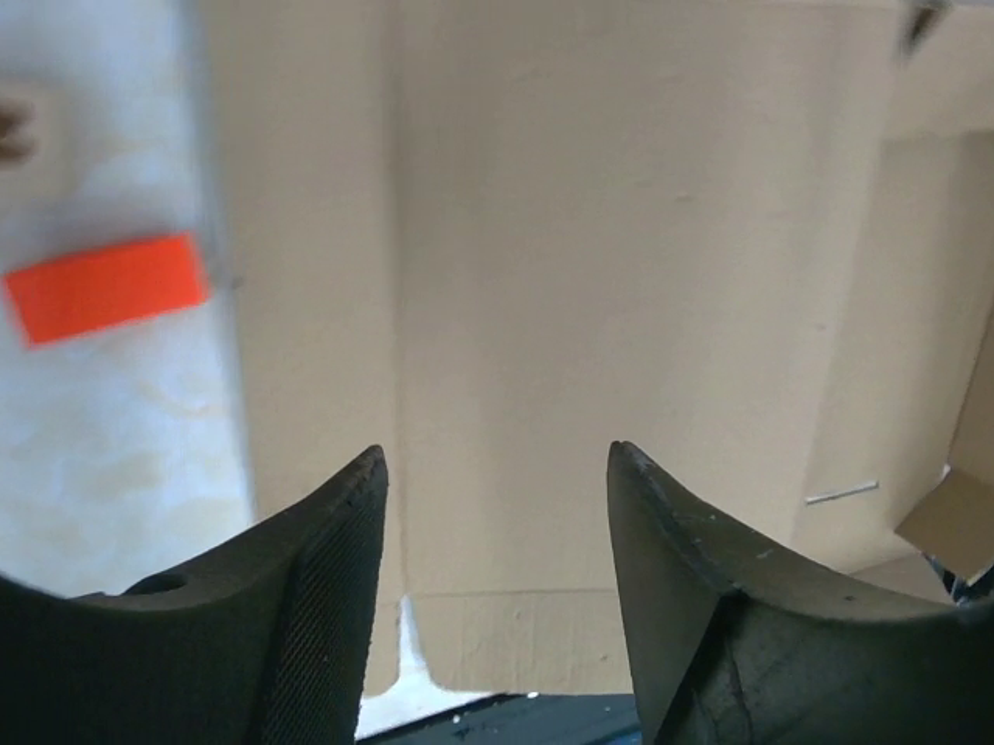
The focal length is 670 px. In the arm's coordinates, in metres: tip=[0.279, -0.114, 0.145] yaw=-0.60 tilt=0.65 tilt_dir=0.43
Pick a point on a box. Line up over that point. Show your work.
Box: pixel (676, 225)
Where the gripper would land: (379, 323)
Error right in the picture ≈ 0.106 m
Error up in the picture ≈ 0.038 m
Picture right, in the arm's axes = (cos(yaw), sin(yaw)) = (cos(-0.60), sin(-0.60)) = (0.825, -0.565)
Picture up, in the arm's axes = (-sin(yaw), cos(yaw)) = (0.565, 0.825)
Move = error right · picture right + error up · picture up = 0.106 · (0.825, -0.565) + 0.038 · (0.565, 0.825) = (0.109, -0.029) m
Target = tip + move = (0.279, -0.114) + (0.109, -0.029) = (0.388, -0.143) m
Length of the move = √(0.109² + (-0.029)²) = 0.113 m
Lined up to begin with (within 0.02 m)? 0.113 ≥ 0.02, so no
